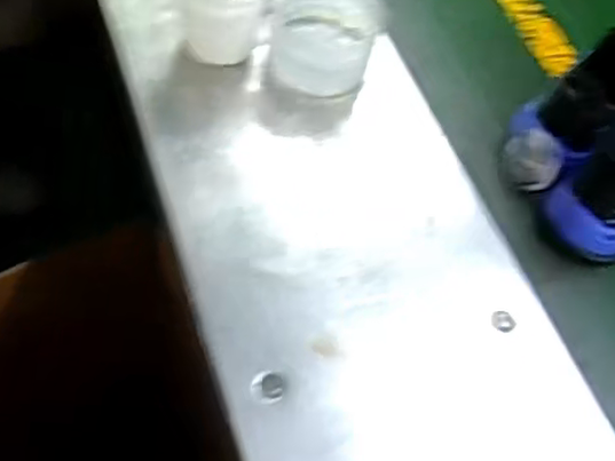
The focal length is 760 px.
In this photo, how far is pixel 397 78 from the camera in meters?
0.67

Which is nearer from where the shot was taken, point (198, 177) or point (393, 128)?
point (198, 177)

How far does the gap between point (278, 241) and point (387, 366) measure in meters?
0.12

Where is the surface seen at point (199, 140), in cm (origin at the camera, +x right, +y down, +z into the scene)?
(-8.3, -7.0, 58.3)

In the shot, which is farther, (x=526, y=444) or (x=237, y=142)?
(x=237, y=142)

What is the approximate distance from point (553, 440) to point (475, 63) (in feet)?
1.25

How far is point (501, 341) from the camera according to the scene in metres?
0.55

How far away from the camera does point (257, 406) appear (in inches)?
19.06

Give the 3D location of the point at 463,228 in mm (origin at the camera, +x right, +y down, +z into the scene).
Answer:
(119, -2, 590)

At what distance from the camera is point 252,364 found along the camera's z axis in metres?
0.50

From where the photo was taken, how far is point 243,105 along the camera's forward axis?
24.33 inches

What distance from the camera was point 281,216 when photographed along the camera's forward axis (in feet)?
1.87

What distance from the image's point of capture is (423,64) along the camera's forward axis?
0.76 metres

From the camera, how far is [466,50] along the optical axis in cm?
75.9

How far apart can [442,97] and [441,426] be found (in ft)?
1.11

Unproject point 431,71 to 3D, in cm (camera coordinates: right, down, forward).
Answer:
(12.2, -15.8, 75.1)

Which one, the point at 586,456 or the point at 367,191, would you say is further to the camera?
the point at 367,191

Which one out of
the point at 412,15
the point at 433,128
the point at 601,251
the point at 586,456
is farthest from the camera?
the point at 412,15

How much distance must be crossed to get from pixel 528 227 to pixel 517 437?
7.40 inches

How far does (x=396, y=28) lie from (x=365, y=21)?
14.3 cm

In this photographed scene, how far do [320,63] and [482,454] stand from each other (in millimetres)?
325

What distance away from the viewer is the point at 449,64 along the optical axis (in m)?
0.75

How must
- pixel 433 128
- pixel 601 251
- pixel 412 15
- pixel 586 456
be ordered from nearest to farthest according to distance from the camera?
1. pixel 586 456
2. pixel 601 251
3. pixel 433 128
4. pixel 412 15
